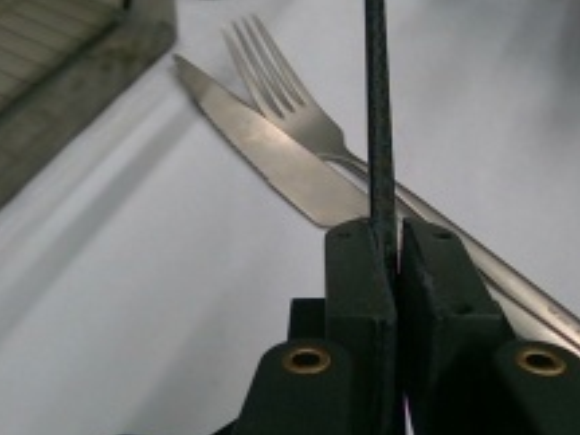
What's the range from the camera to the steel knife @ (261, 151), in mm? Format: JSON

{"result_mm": 219}

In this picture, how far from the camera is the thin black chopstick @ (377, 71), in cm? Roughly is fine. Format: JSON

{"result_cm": 12}

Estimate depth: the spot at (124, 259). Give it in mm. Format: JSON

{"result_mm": 191}

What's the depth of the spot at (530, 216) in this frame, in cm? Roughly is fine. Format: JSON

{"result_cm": 22}

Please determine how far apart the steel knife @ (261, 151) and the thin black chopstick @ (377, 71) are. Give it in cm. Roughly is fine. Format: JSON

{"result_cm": 10}

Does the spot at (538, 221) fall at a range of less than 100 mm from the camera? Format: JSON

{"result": false}

